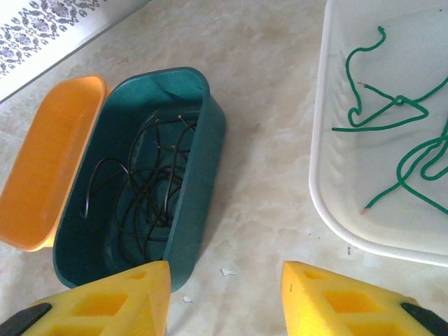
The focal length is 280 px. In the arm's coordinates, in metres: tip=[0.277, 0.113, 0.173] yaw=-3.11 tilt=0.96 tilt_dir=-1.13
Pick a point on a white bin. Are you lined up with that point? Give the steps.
White bin: at (322, 204)
Where the gripper would land, going straight down: (320, 280)
Gap right in the image ≈ 0.020 m
Gap up in the image ≈ 0.047 m
Image right, in the arm's axes = (cos(yaw), sin(yaw)) = (cos(-3.11), sin(-3.11)) = (-1.000, -0.032)
Image up, in the arm's axes = (-sin(yaw), cos(yaw)) = (0.032, -1.000)
Move = gap right × image right + gap up × image up = 0.020 × (-1.000, -0.032) + 0.047 × (0.032, -1.000) = (-0.018, -0.048) m
Goal = tip + move = (0.277, 0.113) + (-0.018, -0.048) = (0.259, 0.065) m
Length of the move = √((-0.018)² + (-0.048)²) = 0.051 m
Lined up (within 0.02 m)? 0.051 ≥ 0.02, so no
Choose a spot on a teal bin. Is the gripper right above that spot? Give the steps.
Teal bin: at (198, 195)
Where the gripper would land, going straight down: (320, 280)
Gap right in the image ≈ -0.097 m
Gap up in the image ≈ 0.078 m
Image right, in the arm's axes = (cos(yaw), sin(yaw)) = (cos(-3.11), sin(-3.11)) = (-1.000, -0.032)
Image up, in the arm's axes = (-sin(yaw), cos(yaw)) = (0.032, -1.000)
Move = gap right × image right + gap up × image up = -0.097 × (-1.000, -0.032) + 0.078 × (0.032, -1.000) = (0.099, -0.075) m
Goal = tip + move = (0.277, 0.113) + (0.099, -0.075) = (0.376, 0.038) m
Length of the move = √(0.099² + (-0.075)²) = 0.124 m
Lined up (within 0.02 m)? 0.124 ≥ 0.02, so no
